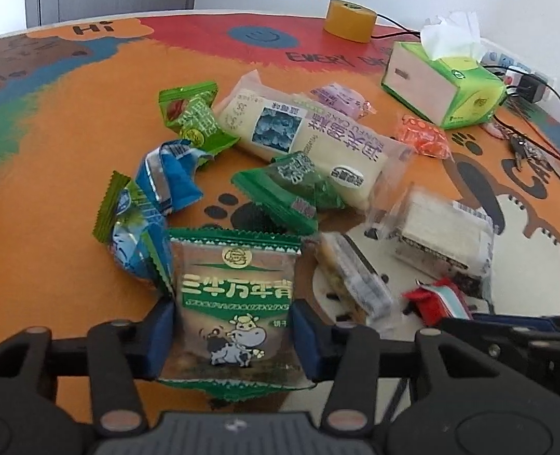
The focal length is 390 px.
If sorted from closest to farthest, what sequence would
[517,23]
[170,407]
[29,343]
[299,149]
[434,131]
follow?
[29,343], [170,407], [299,149], [434,131], [517,23]

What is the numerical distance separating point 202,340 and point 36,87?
0.286 meters

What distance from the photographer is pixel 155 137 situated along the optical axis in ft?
0.837

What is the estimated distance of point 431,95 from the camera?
0.361 metres

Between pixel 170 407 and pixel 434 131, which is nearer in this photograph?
pixel 170 407

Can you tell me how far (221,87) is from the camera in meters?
0.329

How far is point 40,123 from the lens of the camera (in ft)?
0.793

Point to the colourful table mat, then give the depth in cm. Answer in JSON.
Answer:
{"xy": [42, 160], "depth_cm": 21.5}

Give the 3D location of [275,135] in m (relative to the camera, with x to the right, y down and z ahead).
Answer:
(-0.002, -0.057, 0.237)

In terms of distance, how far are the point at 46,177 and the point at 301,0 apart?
1213mm

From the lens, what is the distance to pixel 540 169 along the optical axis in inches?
15.34

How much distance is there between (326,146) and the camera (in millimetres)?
227

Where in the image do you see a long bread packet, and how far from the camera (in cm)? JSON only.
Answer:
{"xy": [317, 139], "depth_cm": 22.9}

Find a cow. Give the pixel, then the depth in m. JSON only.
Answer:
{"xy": [236, 320], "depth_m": 0.132}

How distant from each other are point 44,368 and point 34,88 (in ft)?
0.989

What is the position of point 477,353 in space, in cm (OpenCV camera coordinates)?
(5.1, 3.2, 8.5)

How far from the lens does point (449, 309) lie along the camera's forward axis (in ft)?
0.584

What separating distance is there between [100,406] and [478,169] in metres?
0.365

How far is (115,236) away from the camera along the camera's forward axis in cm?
14.7

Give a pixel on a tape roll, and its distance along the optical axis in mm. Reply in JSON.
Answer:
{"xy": [348, 19], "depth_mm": 523}

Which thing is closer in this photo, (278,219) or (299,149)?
(278,219)
